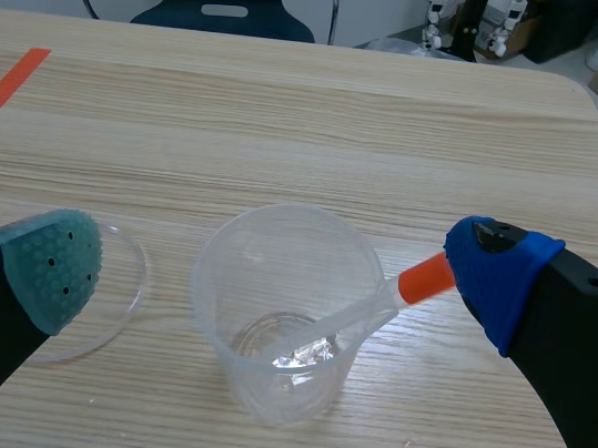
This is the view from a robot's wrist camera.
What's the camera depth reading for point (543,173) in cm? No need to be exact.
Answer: Approximately 34 centimeters.
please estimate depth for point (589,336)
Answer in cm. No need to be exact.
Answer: Maybe 7 centimeters.
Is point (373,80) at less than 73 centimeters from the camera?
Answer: yes
